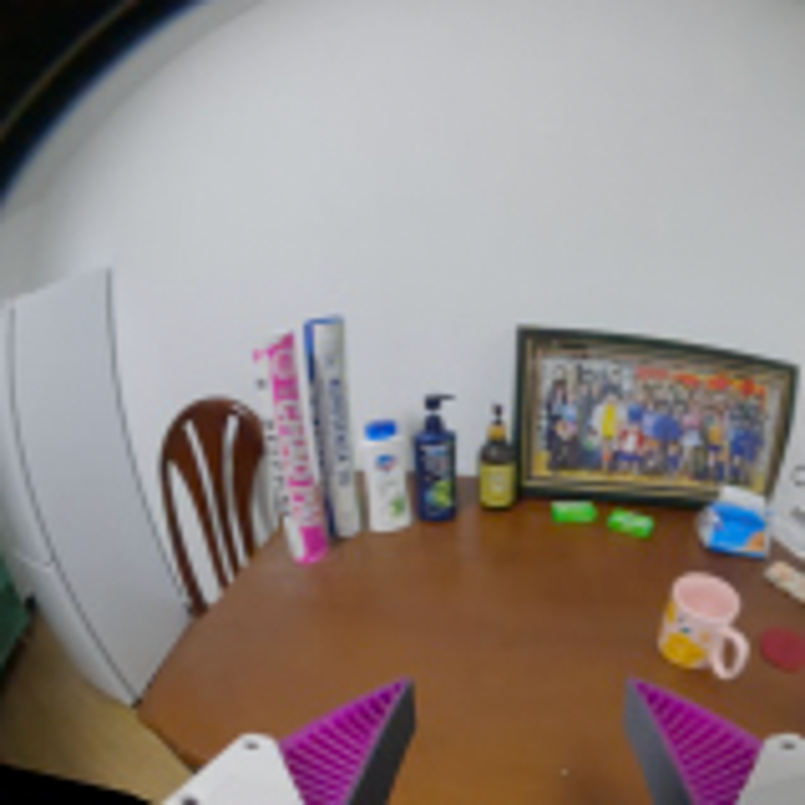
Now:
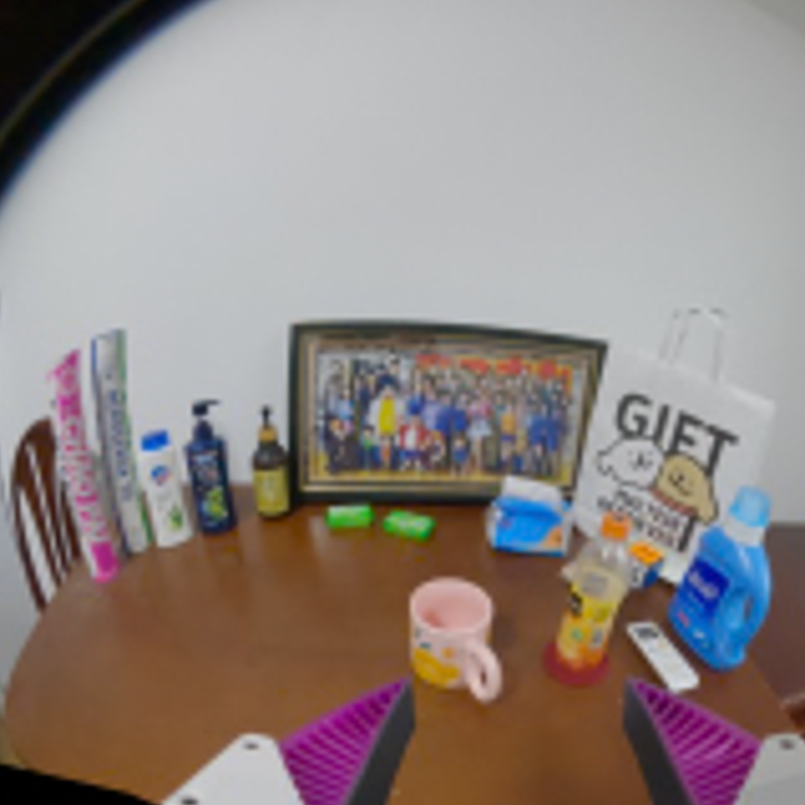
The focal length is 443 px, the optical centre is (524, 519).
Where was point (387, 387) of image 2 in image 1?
[610, 394]
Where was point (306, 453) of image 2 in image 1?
[528, 450]
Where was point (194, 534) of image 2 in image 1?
[413, 521]
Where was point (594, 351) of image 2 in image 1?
[787, 374]
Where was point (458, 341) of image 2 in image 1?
[673, 356]
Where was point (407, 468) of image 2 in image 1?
[624, 470]
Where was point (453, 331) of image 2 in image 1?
[670, 347]
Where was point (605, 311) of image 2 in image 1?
[793, 336]
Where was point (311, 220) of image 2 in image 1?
[525, 228]
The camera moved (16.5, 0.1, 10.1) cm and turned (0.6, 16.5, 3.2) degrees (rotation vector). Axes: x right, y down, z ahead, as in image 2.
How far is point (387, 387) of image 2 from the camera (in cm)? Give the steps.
In image 1: (610, 394)
Lens distortion: too large to triangulate
Estimated depth: about 78.7 cm
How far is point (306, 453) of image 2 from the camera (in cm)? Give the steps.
In image 1: (528, 450)
Lens distortion: too large to triangulate
Estimated depth: about 78.3 cm
